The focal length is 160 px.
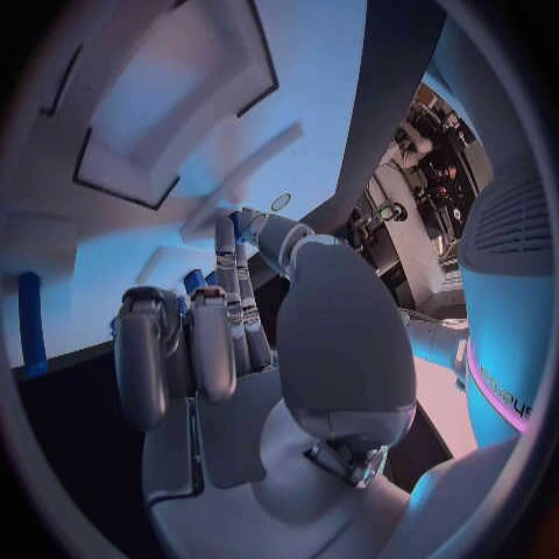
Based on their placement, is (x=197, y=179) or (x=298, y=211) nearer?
(x=197, y=179)

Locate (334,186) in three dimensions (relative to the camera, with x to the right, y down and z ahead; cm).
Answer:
(8.8, -11.0, 21.2)

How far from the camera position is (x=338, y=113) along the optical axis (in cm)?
8.8

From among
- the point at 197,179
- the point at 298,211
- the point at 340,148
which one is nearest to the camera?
the point at 197,179

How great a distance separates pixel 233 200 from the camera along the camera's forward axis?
11.1 cm

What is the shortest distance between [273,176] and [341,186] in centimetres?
16.8

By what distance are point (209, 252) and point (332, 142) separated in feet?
0.497

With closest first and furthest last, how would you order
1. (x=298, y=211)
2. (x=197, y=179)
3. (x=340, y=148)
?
1. (x=197, y=179)
2. (x=340, y=148)
3. (x=298, y=211)

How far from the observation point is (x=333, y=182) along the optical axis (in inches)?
7.70

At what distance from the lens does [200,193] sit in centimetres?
9.2

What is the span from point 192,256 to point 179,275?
0.030 metres

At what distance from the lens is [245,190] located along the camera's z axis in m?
0.108

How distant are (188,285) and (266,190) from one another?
0.119 metres

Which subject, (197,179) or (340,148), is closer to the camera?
(197,179)

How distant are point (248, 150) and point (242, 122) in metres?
0.019

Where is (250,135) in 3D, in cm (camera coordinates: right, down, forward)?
(-1.4, -6.5, 7.5)

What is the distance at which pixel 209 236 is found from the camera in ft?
0.449

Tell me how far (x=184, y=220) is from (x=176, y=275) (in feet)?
0.238

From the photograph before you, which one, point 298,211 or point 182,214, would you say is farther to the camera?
point 298,211

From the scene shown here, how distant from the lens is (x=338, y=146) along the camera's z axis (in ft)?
0.413

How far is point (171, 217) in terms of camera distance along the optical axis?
91mm

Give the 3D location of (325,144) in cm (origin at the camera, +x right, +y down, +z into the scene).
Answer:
(4.3, -9.4, 11.5)

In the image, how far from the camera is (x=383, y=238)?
4.145 ft
